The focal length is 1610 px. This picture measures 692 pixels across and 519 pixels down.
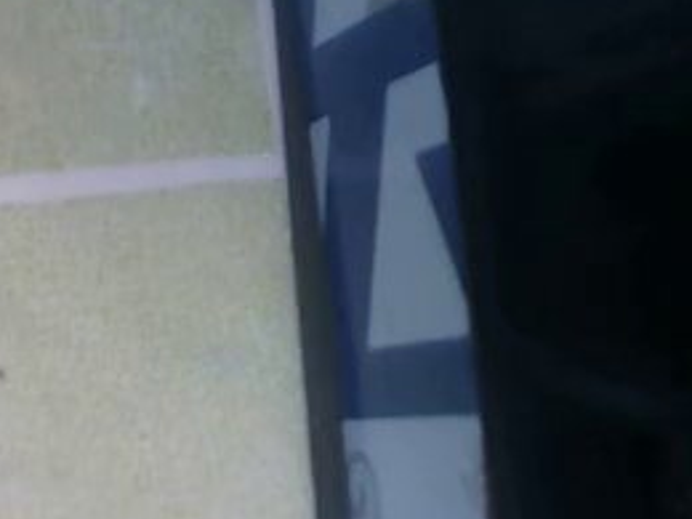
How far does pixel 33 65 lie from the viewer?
174 millimetres

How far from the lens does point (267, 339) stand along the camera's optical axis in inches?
7.07

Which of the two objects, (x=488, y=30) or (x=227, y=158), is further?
(x=227, y=158)

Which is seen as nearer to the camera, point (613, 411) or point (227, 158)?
point (613, 411)

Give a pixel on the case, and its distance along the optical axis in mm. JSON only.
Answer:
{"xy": [381, 200], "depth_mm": 154}

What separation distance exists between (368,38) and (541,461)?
4.4 cm

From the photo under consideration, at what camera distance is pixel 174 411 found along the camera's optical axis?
6.88 inches

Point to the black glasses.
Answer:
(650, 145)

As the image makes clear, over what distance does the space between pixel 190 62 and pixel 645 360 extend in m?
0.06

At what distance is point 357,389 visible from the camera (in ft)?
0.53

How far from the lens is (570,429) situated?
0.519ft

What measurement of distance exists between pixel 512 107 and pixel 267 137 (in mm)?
34

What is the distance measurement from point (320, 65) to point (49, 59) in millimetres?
28

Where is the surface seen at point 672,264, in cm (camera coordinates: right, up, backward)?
(3.3, 0.0, -16.4)

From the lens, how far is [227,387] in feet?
0.58

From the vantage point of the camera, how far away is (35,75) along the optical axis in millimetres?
174

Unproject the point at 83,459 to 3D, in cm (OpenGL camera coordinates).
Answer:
(-2.7, -2.1, -17.0)

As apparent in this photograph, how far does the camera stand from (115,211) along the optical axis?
0.574ft
